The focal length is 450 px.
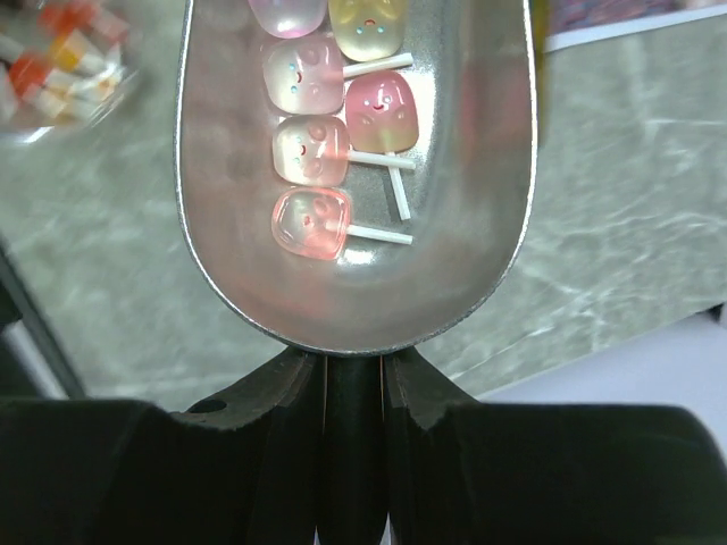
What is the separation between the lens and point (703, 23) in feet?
1.227

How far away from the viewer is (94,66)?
242mm

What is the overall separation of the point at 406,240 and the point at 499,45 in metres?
0.056

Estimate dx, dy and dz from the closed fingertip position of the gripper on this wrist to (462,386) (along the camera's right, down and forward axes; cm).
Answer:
(9.9, 10.2, 31.1)

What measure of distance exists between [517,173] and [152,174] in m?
0.243

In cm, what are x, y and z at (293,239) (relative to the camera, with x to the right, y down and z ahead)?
(-2.2, -0.9, 12.6)

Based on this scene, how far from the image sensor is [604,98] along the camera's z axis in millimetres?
371

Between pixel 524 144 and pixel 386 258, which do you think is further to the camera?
pixel 386 258

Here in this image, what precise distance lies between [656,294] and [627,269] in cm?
7.3

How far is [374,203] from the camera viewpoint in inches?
5.20

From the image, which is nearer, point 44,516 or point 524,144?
point 44,516

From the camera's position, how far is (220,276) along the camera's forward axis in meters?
0.108

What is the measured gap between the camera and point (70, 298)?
0.290m

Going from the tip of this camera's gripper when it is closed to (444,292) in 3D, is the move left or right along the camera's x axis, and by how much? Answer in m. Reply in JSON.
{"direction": "right", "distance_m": 0.024}

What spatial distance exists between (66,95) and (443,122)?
9.02 inches

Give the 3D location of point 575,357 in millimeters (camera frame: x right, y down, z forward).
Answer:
(233, 100, 508)

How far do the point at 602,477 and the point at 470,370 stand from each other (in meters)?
0.441

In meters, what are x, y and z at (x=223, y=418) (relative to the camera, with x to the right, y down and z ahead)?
(-0.022, 0.022, 0.065)

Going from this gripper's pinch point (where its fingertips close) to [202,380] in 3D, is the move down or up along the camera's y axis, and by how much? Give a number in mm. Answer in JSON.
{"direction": "down", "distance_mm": 69}

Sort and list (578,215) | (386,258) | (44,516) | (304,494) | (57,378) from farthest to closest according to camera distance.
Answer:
(578,215)
(57,378)
(386,258)
(304,494)
(44,516)

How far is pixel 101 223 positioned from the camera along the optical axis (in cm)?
27.8

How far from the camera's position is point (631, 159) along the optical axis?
1.346 ft

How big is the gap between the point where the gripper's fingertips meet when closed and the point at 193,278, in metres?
0.204

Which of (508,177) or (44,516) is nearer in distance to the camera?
(44,516)

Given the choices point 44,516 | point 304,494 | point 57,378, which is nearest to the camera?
point 44,516

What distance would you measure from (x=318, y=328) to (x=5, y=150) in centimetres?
24.5

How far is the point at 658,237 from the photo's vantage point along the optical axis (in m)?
0.471
